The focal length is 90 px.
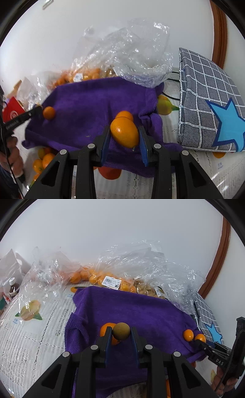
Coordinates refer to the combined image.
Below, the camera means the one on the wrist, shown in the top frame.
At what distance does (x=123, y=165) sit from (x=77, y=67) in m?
0.409

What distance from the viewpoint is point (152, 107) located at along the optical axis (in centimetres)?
15.8

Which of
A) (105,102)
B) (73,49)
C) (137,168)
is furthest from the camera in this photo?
(73,49)

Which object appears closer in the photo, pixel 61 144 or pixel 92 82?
pixel 61 144

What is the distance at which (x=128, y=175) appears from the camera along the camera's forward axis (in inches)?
4.20

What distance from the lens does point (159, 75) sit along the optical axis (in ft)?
0.662

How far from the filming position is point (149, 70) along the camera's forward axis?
0.228m

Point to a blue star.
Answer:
(230, 124)

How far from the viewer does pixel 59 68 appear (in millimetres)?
424

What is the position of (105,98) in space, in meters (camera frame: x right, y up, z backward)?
(-0.048, 0.015, -0.240)

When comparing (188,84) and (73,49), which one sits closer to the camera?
(188,84)

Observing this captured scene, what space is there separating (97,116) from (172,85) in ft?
0.728

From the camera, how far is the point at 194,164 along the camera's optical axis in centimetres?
4.6

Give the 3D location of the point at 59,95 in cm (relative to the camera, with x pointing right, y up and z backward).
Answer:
(-23.4, 3.3, -28.1)

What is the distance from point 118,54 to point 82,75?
163mm

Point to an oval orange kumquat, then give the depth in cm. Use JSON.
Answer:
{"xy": [125, 131], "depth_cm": 10.2}

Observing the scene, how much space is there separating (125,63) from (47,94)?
0.363 metres

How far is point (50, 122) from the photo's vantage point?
0.658 ft

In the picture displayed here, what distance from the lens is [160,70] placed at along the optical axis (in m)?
0.208
